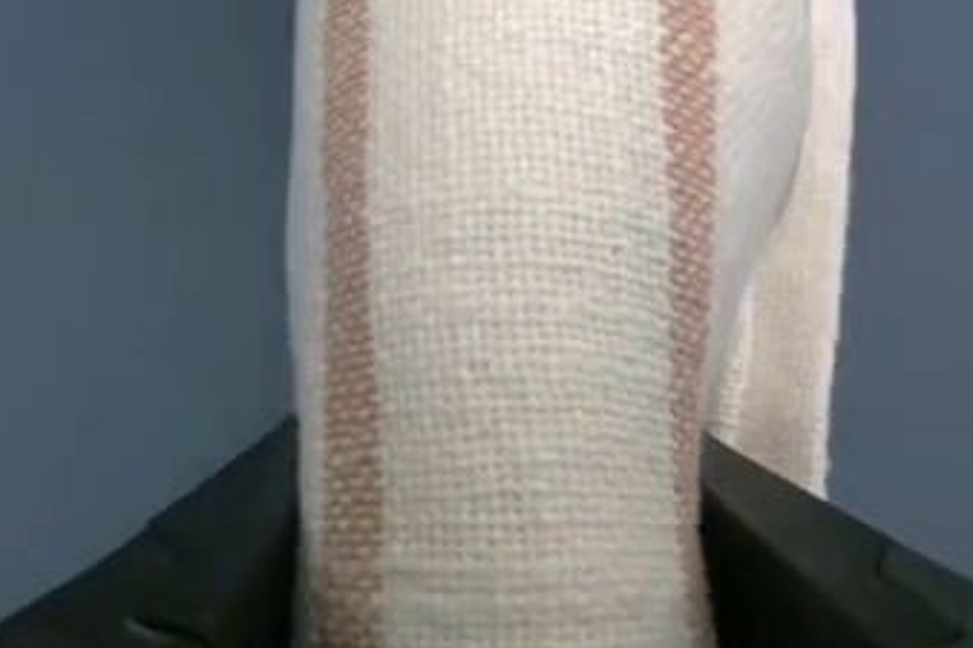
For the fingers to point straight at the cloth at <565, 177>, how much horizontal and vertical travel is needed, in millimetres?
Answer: right by 4; up by 36
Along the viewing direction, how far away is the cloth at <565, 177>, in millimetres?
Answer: 81
